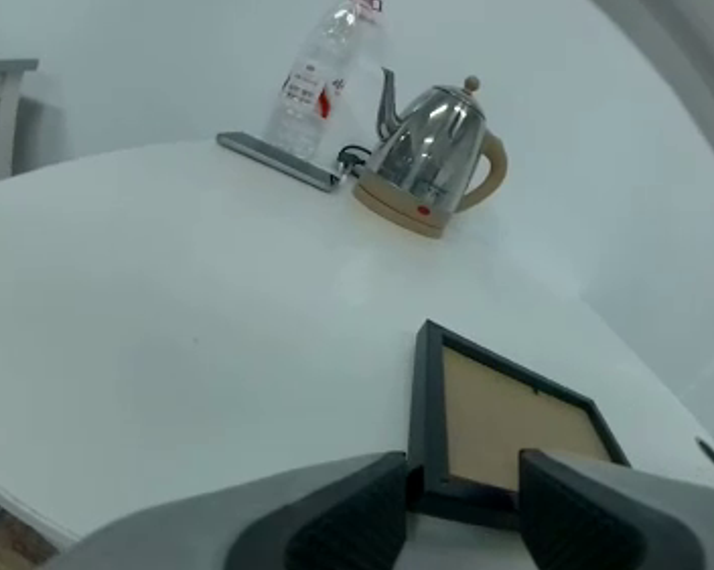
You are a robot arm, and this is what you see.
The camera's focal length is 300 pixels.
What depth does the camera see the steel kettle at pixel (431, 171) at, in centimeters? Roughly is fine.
Looks like 42 centimeters.
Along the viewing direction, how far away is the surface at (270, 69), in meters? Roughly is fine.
About 0.54 meters.
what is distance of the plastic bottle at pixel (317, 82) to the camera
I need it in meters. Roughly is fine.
Somewhere near 0.46 meters.
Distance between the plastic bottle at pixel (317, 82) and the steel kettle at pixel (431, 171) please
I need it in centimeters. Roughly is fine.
My estimate is 24 centimeters.
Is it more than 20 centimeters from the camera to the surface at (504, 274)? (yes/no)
Yes.
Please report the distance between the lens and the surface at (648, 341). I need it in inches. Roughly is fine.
About 26 inches.
